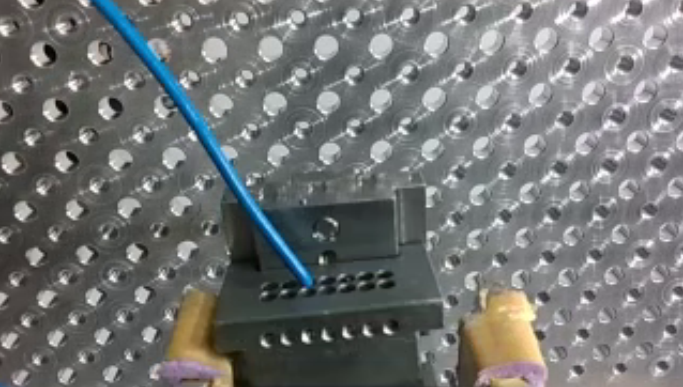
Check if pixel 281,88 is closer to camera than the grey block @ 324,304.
No

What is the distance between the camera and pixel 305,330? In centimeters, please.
13 centimeters

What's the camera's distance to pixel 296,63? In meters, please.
0.24 meters

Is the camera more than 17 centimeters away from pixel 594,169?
Yes

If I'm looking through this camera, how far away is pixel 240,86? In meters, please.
0.24 meters

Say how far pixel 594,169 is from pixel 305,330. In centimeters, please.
17 centimeters

